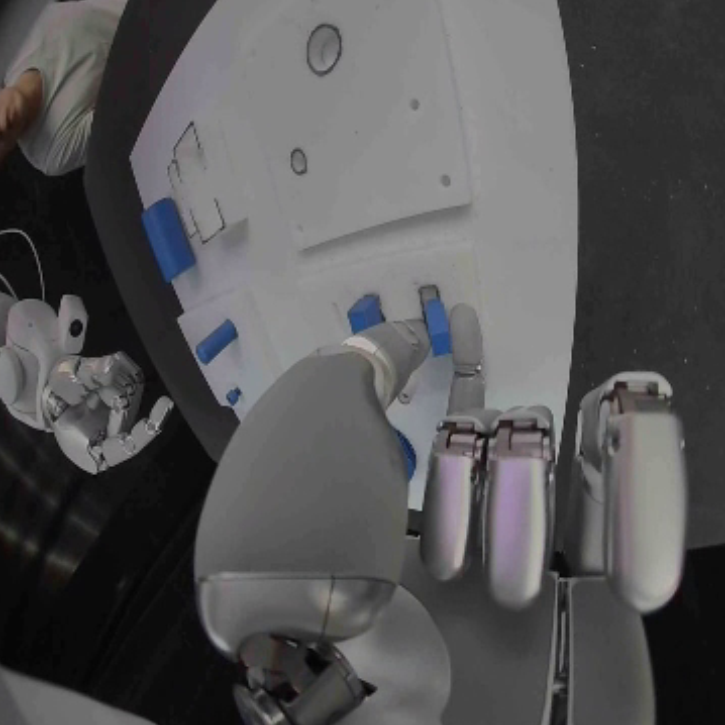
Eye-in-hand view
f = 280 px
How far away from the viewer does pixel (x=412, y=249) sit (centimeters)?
13.9 cm.
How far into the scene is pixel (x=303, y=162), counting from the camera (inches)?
5.5 in.
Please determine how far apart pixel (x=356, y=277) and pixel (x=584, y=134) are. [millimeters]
131 mm.
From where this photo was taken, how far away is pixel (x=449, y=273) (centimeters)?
12.9 cm.
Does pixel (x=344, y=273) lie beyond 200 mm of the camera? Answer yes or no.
No.
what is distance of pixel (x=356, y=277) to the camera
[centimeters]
15.8 cm.
